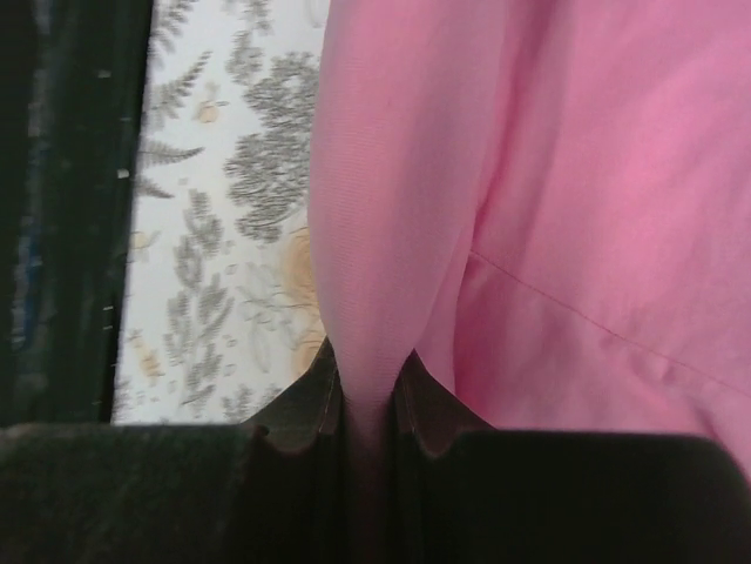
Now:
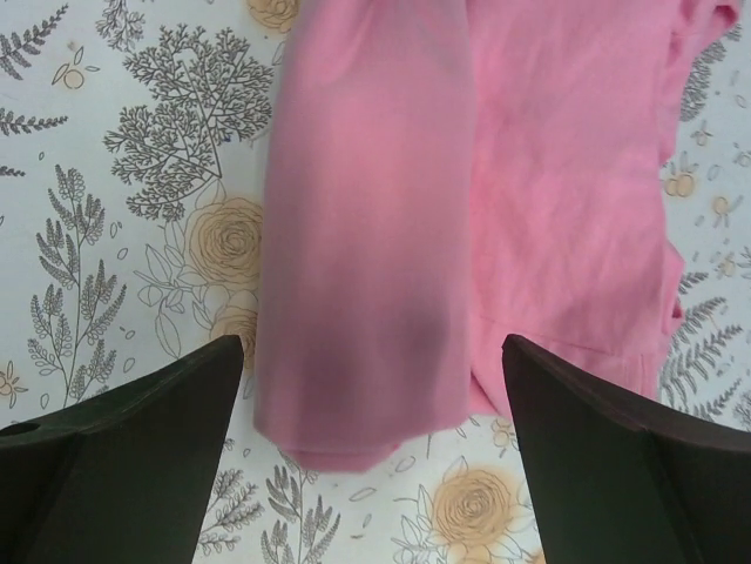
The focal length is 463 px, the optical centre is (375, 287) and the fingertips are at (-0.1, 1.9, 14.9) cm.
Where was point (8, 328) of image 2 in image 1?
[152, 321]
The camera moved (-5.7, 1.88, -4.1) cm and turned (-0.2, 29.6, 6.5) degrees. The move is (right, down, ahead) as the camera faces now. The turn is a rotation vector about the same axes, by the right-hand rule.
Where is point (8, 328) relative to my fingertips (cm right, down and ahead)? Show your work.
Same point in image 1: (152, 321)
Lens distortion: small
Without the rotation = (152, 321) rotated by (0.2, -29.6, -6.5) degrees = (-282, 397)
Disparity in x = -282 - 8 = -290 px
Pixels from centre = -282 - 375 = -657 px
Depth = (focal length × move right - pixels from centre × move ahead) / disparity = (463 × (-5.7) - (-657) × (-4.1)) / (-290) = (-2639.1 - 2693.7) / (-290) = -5332.8 / (-290) = 18.4 cm
Right of the camera ≈ -14.8 cm
Down from the camera ≈ 1.7 cm
Offset = (right, down, depth) - fingertips = (-14.8, 1.7, 18.4) - (-0.1, 1.9, 14.9) = (-14.7, -0.2, 3.5) cm
Between the fingers? no
